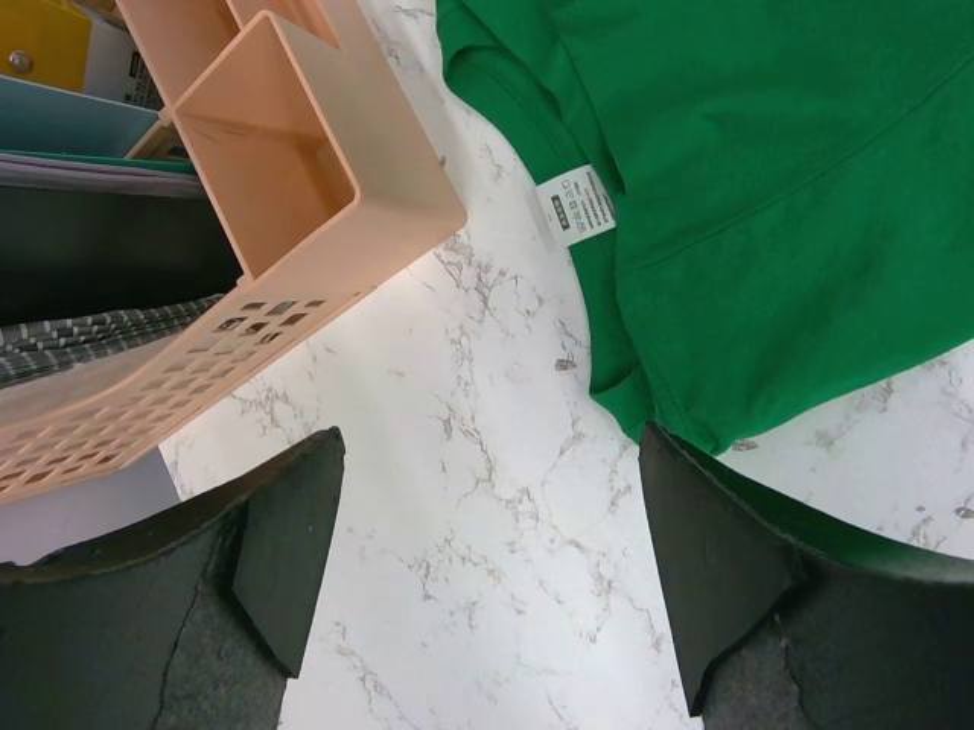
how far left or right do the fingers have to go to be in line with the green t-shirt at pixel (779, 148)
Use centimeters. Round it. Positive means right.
+11
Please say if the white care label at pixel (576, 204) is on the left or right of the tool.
right
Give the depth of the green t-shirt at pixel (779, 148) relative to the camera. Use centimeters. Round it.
22
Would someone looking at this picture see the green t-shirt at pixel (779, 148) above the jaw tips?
yes
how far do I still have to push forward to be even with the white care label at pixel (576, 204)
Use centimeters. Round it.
14
